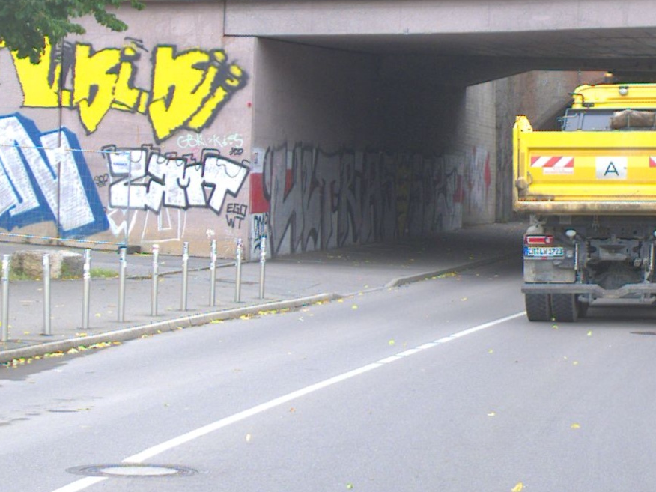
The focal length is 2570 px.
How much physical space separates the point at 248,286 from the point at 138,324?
10943mm

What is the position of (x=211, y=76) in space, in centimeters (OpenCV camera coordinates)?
(-233, -337, 5120)

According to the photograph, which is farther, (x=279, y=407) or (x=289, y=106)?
(x=289, y=106)

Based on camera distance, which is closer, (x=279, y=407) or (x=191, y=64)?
(x=279, y=407)

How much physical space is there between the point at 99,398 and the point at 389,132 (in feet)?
137

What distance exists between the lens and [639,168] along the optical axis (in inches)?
1287

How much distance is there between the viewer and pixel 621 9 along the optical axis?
1810 inches

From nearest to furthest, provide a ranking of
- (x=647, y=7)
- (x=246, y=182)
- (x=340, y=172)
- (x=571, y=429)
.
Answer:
(x=571, y=429) < (x=647, y=7) < (x=246, y=182) < (x=340, y=172)

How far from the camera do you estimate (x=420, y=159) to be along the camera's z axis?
218 feet

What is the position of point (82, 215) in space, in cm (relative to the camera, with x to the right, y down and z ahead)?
(-504, -63, 5246)

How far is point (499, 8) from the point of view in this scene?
157ft

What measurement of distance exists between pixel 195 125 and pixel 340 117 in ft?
19.8

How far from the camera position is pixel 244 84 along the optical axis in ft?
167

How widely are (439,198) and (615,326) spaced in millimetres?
36255

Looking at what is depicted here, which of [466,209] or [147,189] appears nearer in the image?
[147,189]

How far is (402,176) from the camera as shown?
64150 mm

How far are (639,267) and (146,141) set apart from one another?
64.7ft

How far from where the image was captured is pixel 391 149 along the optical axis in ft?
206

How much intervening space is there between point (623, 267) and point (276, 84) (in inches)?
684

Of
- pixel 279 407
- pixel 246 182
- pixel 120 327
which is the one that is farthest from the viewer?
pixel 246 182

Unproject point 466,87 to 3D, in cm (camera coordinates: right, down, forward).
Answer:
(394, -448, 7336)

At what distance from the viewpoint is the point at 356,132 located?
58501 millimetres

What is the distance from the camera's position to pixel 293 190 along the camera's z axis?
52253mm
